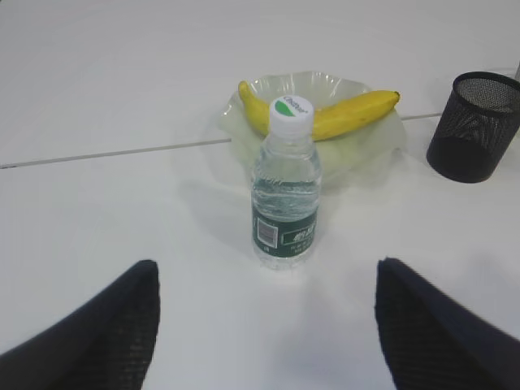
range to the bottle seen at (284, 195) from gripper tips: 196 millimeters.
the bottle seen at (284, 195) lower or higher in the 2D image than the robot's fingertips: Higher.
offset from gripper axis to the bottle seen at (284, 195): Right: 16 millimeters, then down: 50 millimeters.
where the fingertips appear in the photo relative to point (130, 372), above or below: Above.
